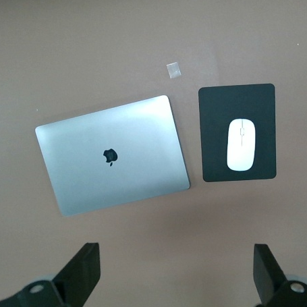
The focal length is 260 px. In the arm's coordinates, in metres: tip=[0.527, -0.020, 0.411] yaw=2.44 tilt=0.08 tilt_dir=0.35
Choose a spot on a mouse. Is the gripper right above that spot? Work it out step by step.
Mouse: at (240, 145)
Going straight down, the gripper lands at: (196, 149)
Offset right in the picture ~ 0.095 m
Offset up in the picture ~ 0.008 m
Picture right, in the arm's axes = (cos(yaw), sin(yaw)) = (cos(2.44), sin(2.44)) = (-0.764, 0.645)
Picture up, in the arm's axes = (-sin(yaw), cos(yaw)) = (-0.645, -0.764)
Move = offset right * picture right + offset up * picture up = 0.095 * (-0.764, 0.645) + 0.008 * (-0.645, -0.764) = (-0.078, 0.055) m
Target = tip + move = (0.527, -0.020) + (-0.078, 0.055) = (0.449, 0.035) m
Length of the move = sqrt((-0.078)**2 + 0.055**2) = 0.095 m
Lined up (within 0.02 m)? 0.095 >= 0.02, so no
